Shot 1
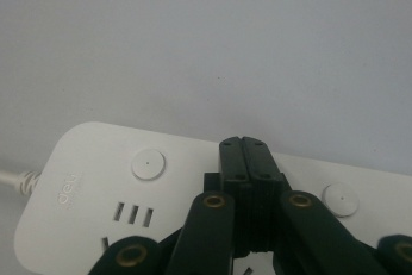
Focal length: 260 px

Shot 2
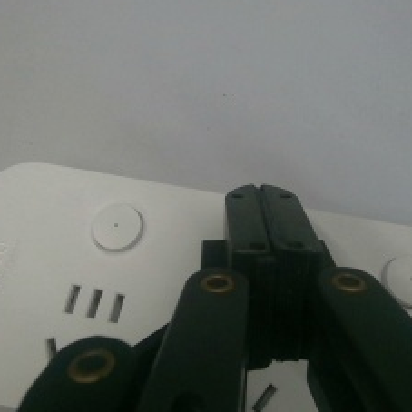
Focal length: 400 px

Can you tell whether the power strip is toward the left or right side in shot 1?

Left

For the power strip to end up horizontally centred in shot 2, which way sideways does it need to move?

Right

